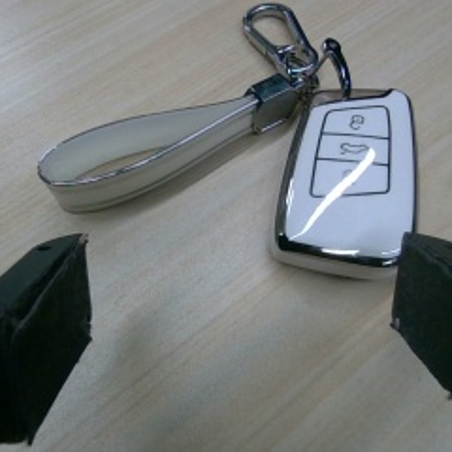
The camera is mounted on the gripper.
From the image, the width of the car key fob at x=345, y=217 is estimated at 38 mm.
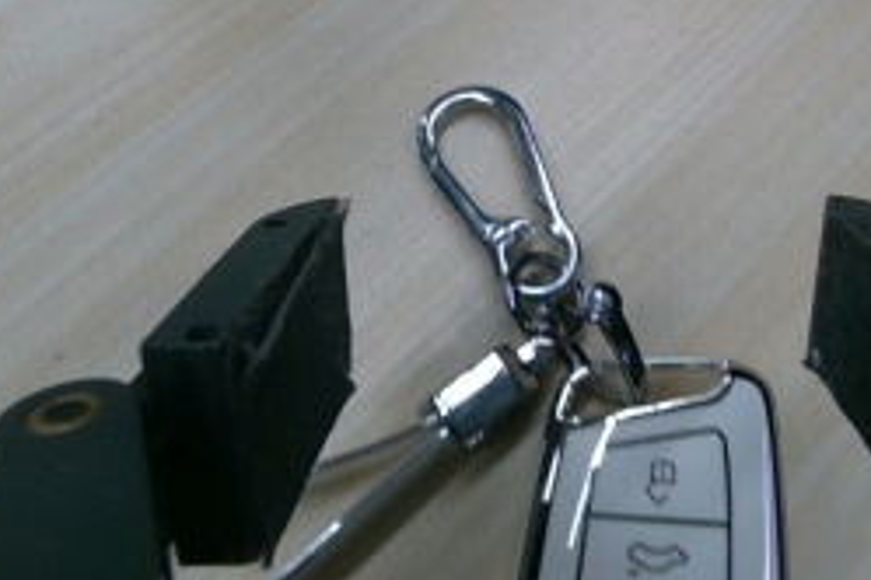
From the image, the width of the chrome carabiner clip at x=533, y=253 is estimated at 16 mm.
